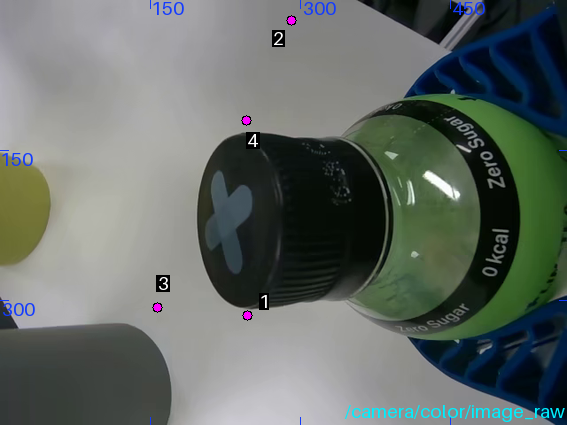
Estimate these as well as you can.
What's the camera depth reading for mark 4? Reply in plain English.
From the viewpoint of this photo, mark 4 is 41.7 centimetres away.

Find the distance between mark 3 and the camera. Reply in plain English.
The camera sees mark 3 at a depth of 41.4 centimetres.

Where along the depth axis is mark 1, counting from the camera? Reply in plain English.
The camera's distance to mark 1 comes out to 37.7 centimetres.

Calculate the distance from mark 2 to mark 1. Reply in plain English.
The 3D distance between mark 2 and mark 1 comes to 35.1 centimetres.

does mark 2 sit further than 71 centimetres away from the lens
No

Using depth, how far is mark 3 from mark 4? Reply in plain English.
distance from mark 3 to mark 4 is roughly 24.8 centimetres

